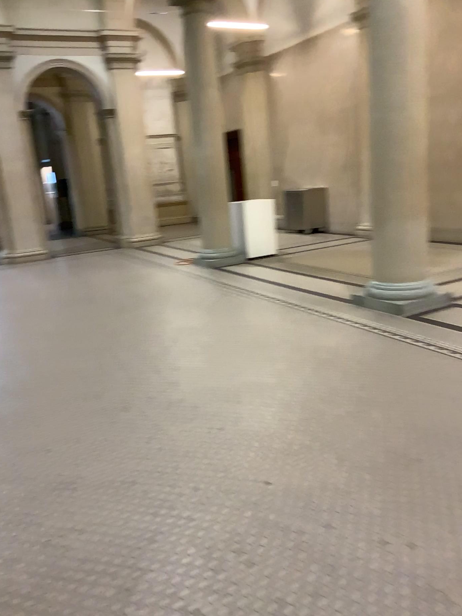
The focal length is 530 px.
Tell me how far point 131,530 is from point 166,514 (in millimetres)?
170

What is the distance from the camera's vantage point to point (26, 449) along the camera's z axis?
3.15 m

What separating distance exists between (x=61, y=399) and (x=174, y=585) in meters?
2.13

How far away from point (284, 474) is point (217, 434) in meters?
0.58

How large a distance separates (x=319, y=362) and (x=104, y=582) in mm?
2490

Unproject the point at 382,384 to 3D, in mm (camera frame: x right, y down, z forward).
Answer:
(1034, 523, 3643)

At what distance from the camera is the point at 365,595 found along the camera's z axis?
6.20 ft

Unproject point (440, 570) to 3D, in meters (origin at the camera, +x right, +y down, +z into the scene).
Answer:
(0.78, 0.97, 1.99)

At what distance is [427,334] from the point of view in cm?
459

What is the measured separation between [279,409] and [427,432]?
892 mm

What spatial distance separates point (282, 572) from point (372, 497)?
624mm

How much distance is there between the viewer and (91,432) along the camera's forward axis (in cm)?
329

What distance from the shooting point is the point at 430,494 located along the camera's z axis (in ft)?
7.97

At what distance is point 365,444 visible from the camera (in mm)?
2894

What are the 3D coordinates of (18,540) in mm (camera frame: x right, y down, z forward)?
(-924, 1013, 2342)

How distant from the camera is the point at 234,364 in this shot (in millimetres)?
4273

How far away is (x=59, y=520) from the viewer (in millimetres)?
2454

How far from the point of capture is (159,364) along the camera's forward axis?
4403 mm
